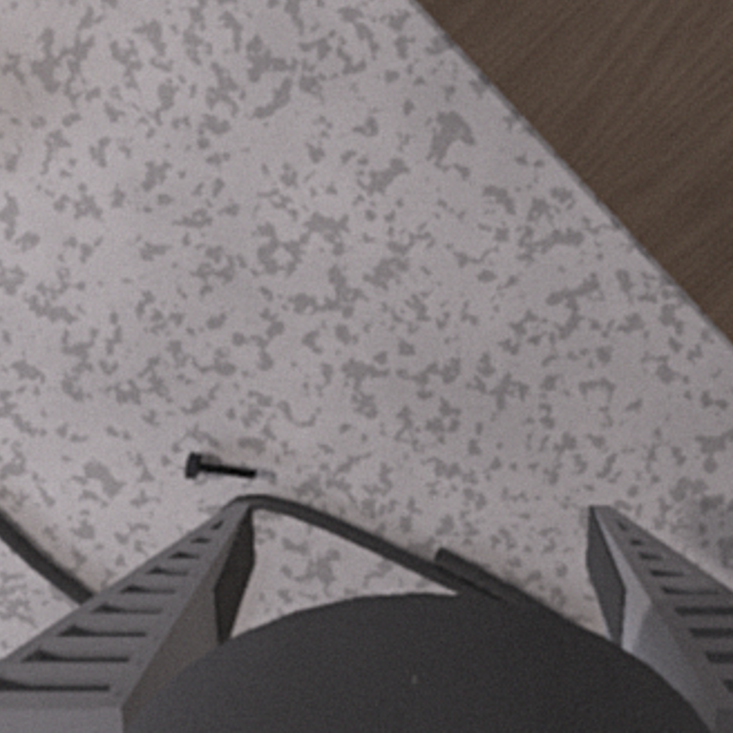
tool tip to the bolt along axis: 10 centimeters
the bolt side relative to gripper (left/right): Left
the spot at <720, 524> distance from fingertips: 16 centimeters
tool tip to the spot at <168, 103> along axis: 11 centimeters
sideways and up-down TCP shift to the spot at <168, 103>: 8 centimeters left, 9 centimeters up
